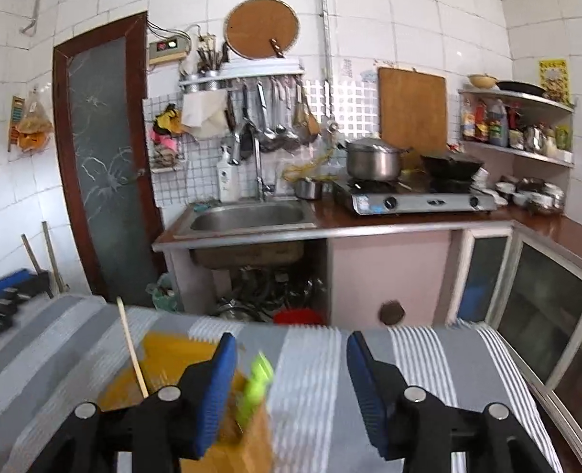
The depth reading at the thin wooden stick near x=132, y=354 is 26.3 cm.
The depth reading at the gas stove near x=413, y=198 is 106.8 cm.
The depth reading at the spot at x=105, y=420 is 6.0 cm.
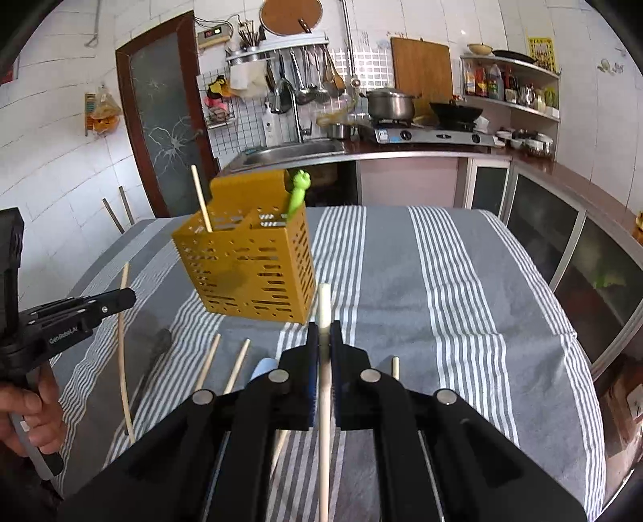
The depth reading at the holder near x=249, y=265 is 25.8 cm.
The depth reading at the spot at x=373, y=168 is 102.0 cm.
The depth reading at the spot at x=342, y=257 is 39.2 cm.
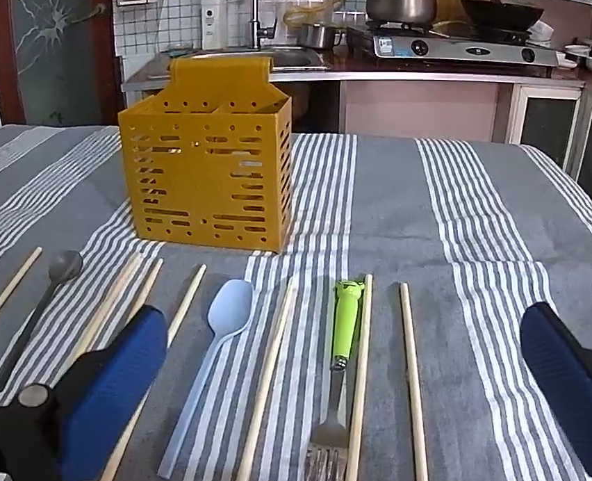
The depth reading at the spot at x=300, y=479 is 21.3 cm.
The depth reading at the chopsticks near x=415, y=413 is 24.0 cm.
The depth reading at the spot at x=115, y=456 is 21.7 cm.
